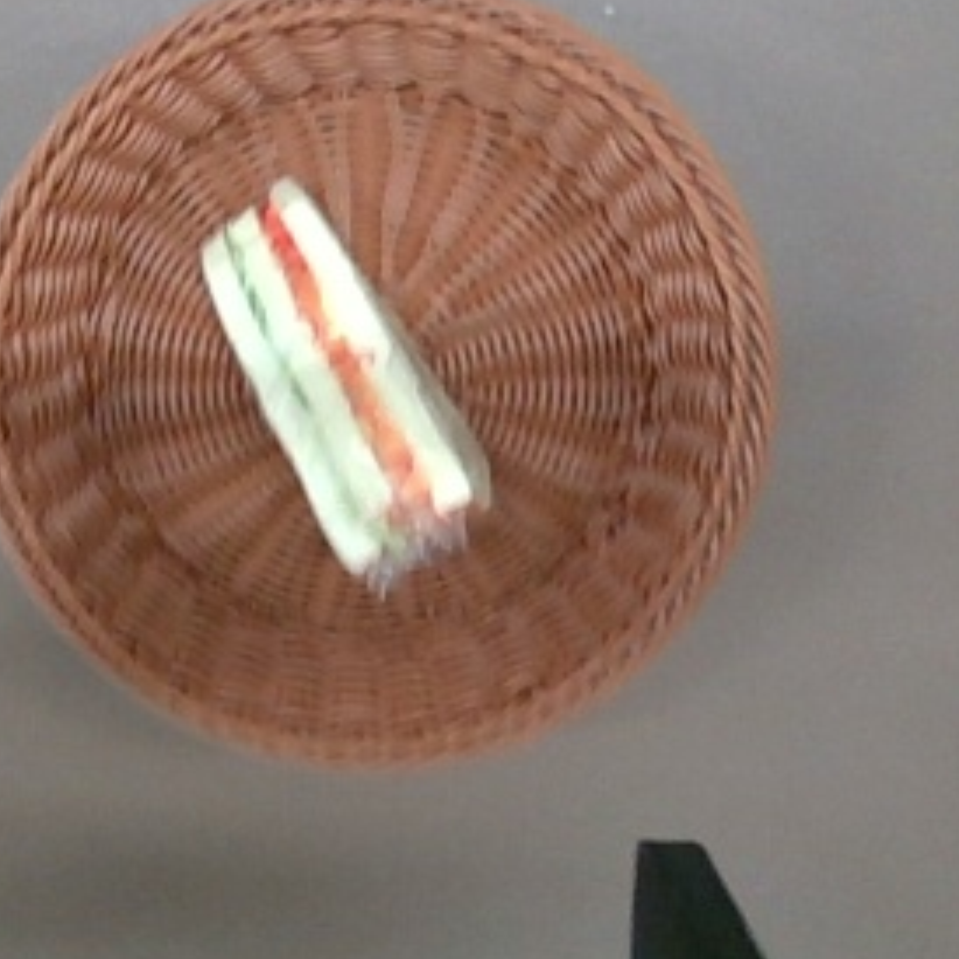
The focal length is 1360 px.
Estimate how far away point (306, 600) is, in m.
0.555
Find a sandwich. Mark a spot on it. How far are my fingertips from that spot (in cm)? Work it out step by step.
Where the fingertips would meet: at (244, 859), depth: about 16.3 cm
Sandwich: at (337, 383), depth: about 44.7 cm
Ahead = object depth - fingertip depth = 44.7 - 16.3 = 28.4 cm
Right of the fingertips: about 1.0 cm
Down from the fingertips: about -6.6 cm
Total distance = sqrt(ahead^2 + right^2 + down^2) = sqrt(28.4^2 + 1.0^2 + (-6.6)^2) = 29.2 cm
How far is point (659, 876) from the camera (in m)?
0.138
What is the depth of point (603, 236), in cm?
52.0
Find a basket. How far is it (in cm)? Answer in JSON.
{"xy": [652, 232], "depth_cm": 50.3}
